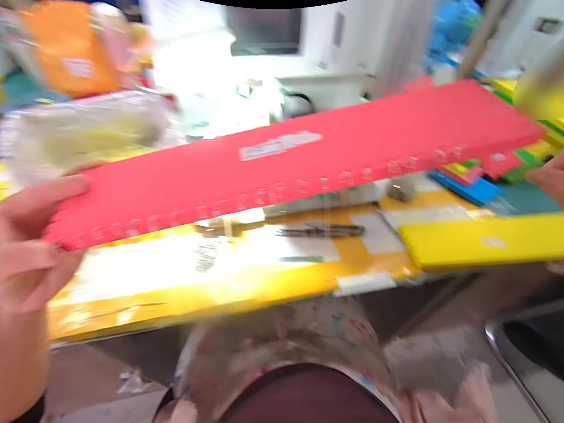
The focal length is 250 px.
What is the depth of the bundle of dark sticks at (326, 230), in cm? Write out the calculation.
Opposite edges: (277, 231), (365, 230)
Actual span: about 15.0 cm
Span in the image = sqrt((365 - 277)^2 + (231 - 230)^2) = 88 px
Distance from the camera = focal length * actual span / span in the image = 250 * 15.0 / 88 = 42.6 cm
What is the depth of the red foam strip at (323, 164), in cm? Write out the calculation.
Opposite edges: (43, 236), (537, 123)
Actual span: about 37.6 cm
Span in the image = sqrt((537 - 43)^2 + (236 - 123)^2) = 507 px
Distance from the camera = focal length * actual span / span in the image = 250 * 37.6 / 507 = 18.5 cm
